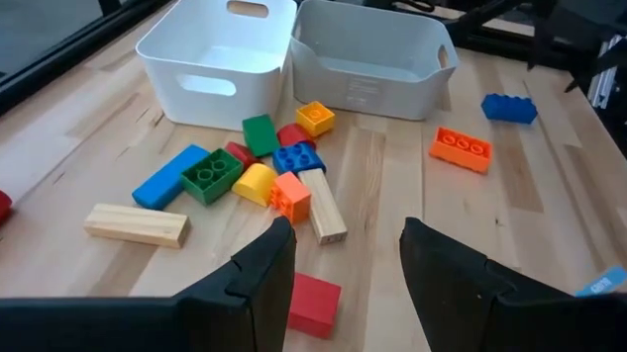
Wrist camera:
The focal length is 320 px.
### Estimate the distance between the camera and the small red square plastic block at <315, 306>.
around 216 mm

### Estimate depth: the point at <488, 68>.
around 541 mm

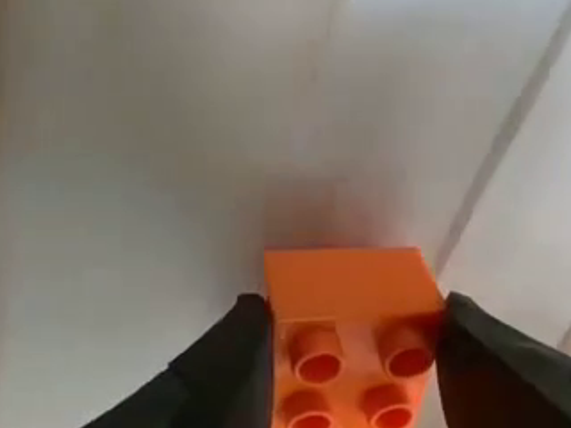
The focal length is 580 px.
### Estimate the distance between the camera and the point at <88, 252>.
around 119 mm

### Estimate depth: the orange block at <347, 364>.
around 101 mm

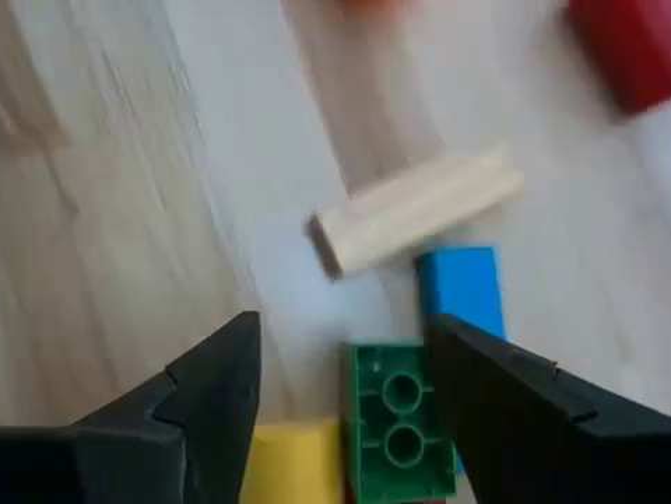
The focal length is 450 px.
### Estimate the distance between the camera and the point at <266, 143>.
around 164 mm

### Estimate depth: the small green two-stud brick at <392, 422>.
around 140 mm

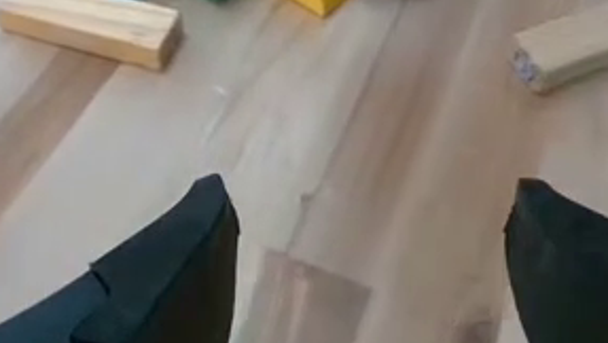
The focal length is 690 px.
### Estimate the distance between the camera and the tan bar at <90, 20>.
around 280 mm

### Estimate depth: the point at <278, 157>.
around 268 mm

